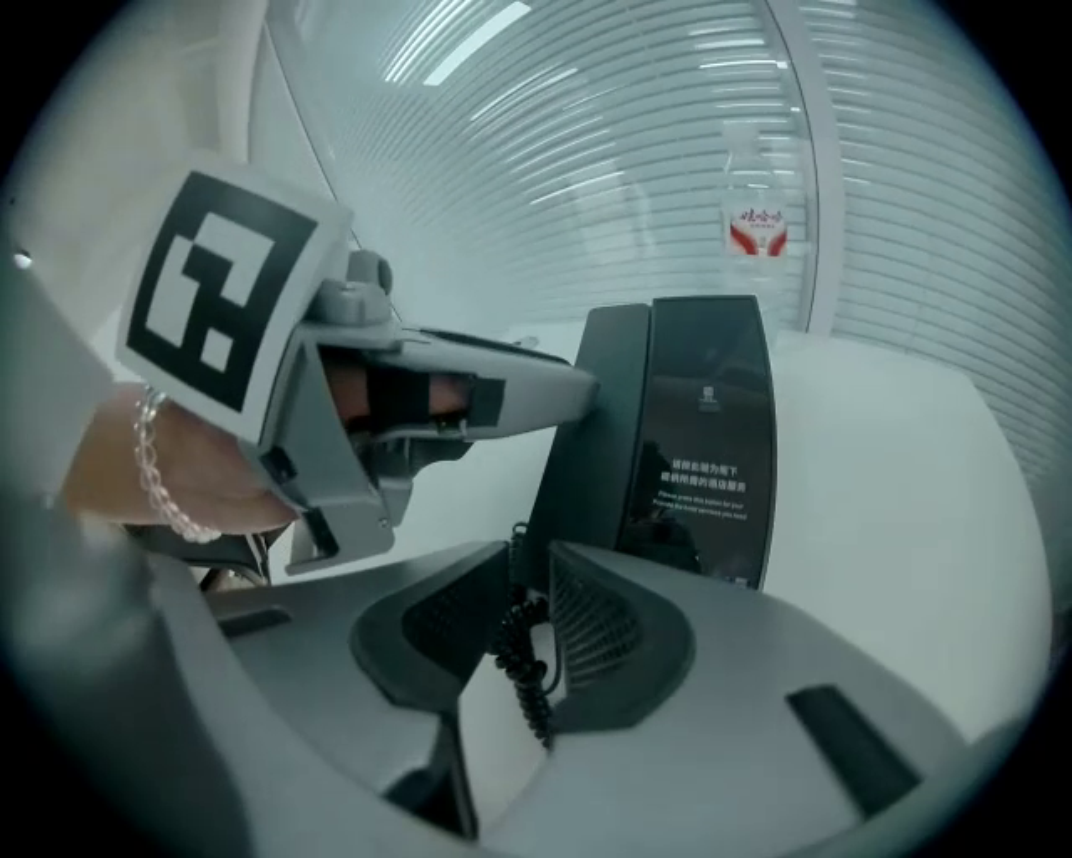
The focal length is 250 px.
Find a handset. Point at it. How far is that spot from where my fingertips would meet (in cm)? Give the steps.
Where the fingertips would meet: pixel (520, 543), depth ≈ 10.7 cm
Handset: pixel (612, 419), depth ≈ 13.7 cm
Ahead = object depth - fingertip depth = 13.7 - 10.7 = 3.0 cm
Right of the fingertips ≈ 4.9 cm
Down from the fingertips ≈ -5.5 cm
Straight-line distance = √(ahead² + right² + down²) = √(3.0² + 4.9² + (-5.5)²) = 8.0 cm
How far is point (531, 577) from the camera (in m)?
0.118
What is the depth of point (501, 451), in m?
0.257
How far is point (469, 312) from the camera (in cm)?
62.5
